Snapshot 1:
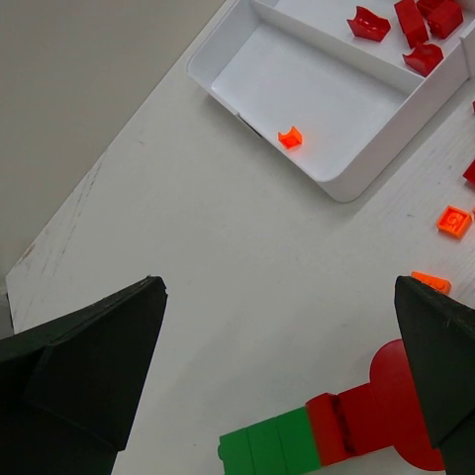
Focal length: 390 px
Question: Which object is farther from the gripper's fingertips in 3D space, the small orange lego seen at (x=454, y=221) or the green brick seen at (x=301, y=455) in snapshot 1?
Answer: The small orange lego.

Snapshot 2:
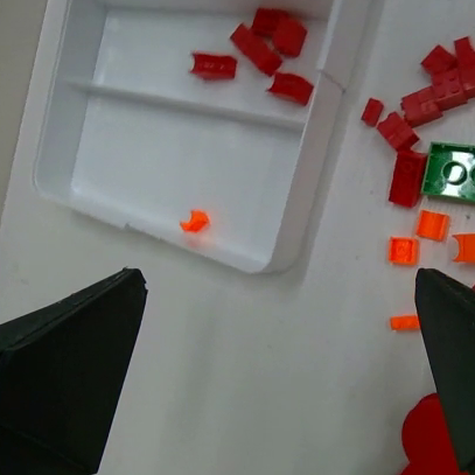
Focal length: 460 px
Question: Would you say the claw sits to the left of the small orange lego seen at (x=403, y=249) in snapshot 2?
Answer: Yes.

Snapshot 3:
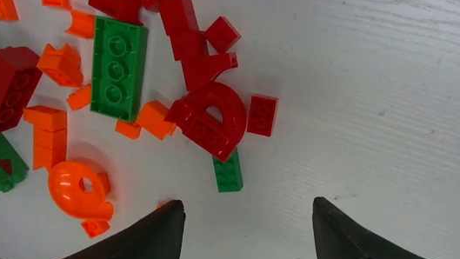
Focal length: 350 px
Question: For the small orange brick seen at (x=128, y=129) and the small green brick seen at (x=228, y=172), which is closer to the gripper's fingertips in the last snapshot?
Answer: The small green brick.

